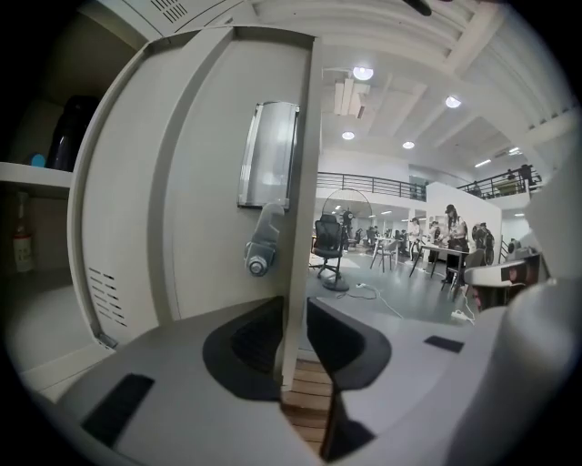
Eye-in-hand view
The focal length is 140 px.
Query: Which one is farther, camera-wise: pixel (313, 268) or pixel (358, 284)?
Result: pixel (313, 268)
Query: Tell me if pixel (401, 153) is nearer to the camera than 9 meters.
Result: Yes.
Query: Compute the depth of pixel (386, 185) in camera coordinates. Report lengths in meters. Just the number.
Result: 4.73
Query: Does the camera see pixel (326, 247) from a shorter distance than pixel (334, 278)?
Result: No.
